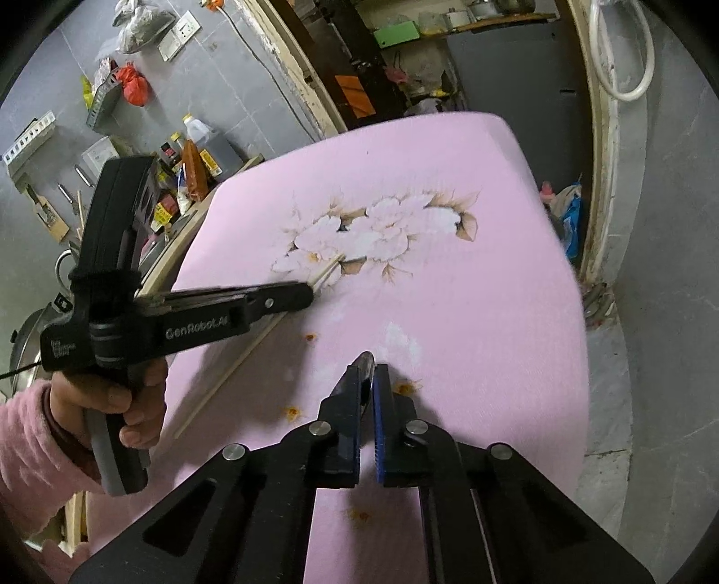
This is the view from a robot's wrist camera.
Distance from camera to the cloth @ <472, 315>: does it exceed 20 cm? No
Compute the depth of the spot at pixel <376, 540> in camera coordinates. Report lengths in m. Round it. 0.09
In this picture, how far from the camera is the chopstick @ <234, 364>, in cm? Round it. 19
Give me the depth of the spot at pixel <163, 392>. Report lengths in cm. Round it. 13
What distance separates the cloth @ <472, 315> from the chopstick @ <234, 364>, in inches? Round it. 7
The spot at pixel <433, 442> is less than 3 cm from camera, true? No
